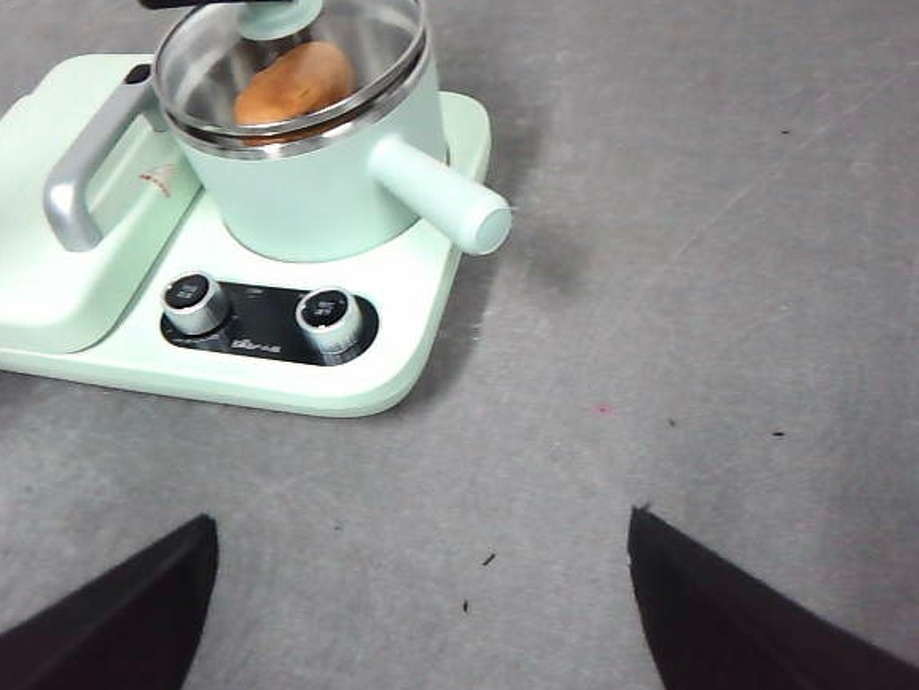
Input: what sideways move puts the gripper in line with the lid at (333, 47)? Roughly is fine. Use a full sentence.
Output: In the left-right direction, the lid at (333, 47) is displaced from the claw by 5 cm to the left.
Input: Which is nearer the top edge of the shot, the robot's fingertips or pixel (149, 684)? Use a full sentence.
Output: The robot's fingertips are nearer the top of the shot than pixel (149, 684).
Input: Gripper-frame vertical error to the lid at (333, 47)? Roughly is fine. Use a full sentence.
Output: In the gripper frame, the vertical correction needed to align with the lid at (333, 47) is 9 cm up.
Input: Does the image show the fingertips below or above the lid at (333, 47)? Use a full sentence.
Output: The fingertips appear below the lid at (333, 47) in the image.
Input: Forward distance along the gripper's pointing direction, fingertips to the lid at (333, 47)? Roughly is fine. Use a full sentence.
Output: Depth-wise, along the approach, the lid at (333, 47) lies in front of the fingers by 34 cm.
